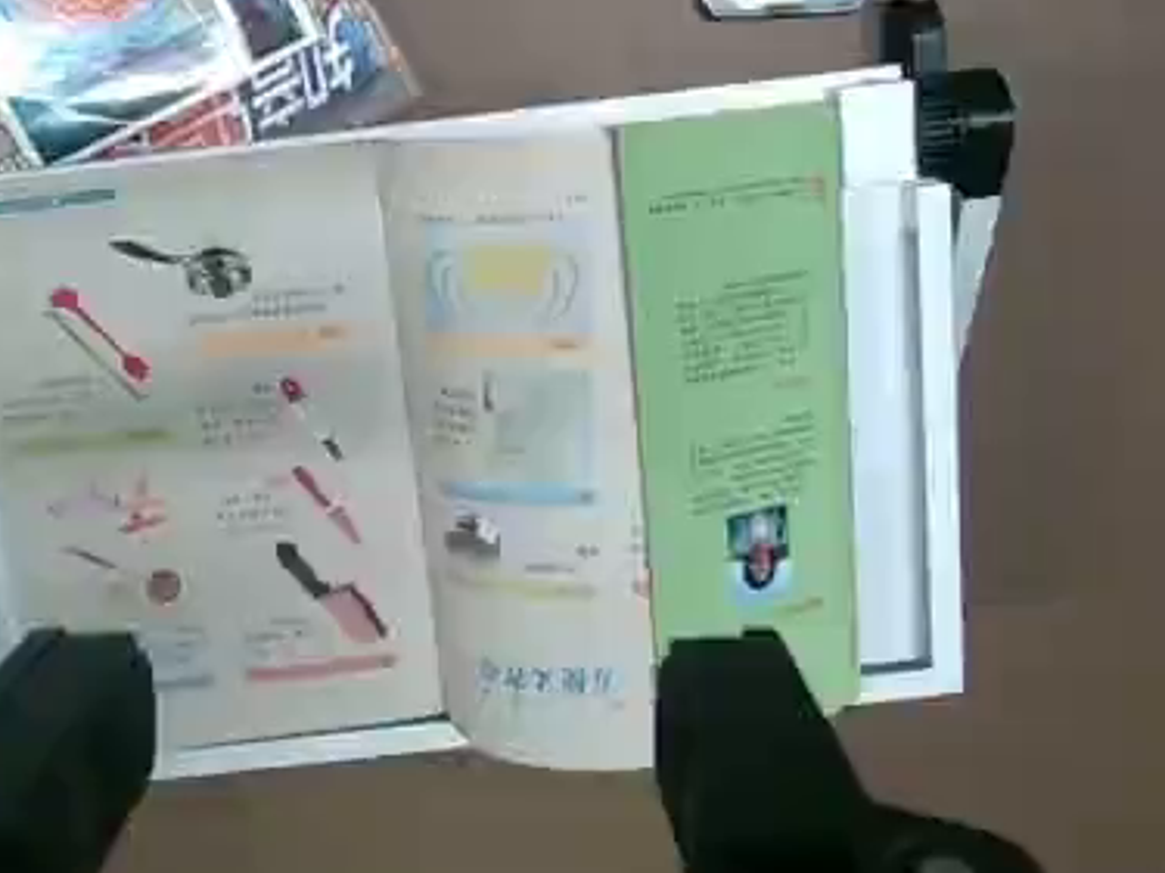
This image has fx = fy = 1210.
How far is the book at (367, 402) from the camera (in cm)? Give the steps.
Physical size ≈ 23.9 cm
Endpoints: (353, 140), (386, 723)
Size in pixels = √((386 − 353)² + (723 − 140)²) = 584 px
Depth = focal length × physical size ÷ size in pixels = 1210 × 23.9 ÷ 584 = 49.5 cm
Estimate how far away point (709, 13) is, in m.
0.552
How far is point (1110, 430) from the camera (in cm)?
60.2
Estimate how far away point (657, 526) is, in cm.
43.6
